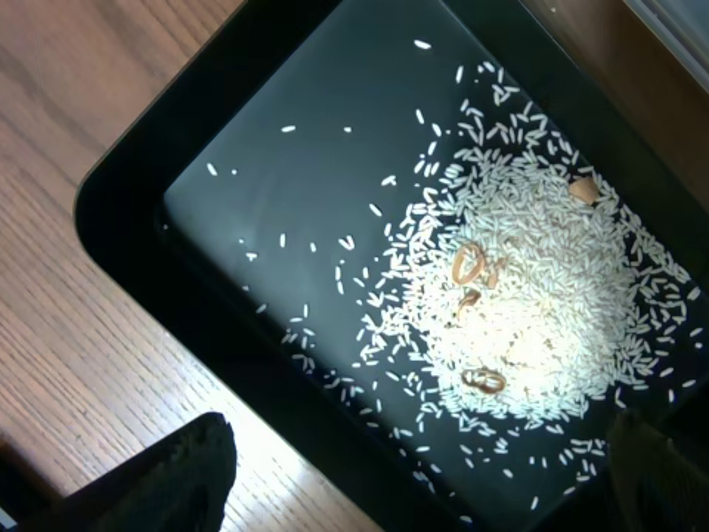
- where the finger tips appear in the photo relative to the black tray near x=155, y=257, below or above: below
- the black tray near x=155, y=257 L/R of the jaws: left
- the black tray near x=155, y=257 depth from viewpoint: 8.6 in
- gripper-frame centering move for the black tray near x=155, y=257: left: 4.7 in and down: 0.8 in
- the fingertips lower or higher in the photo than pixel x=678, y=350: lower
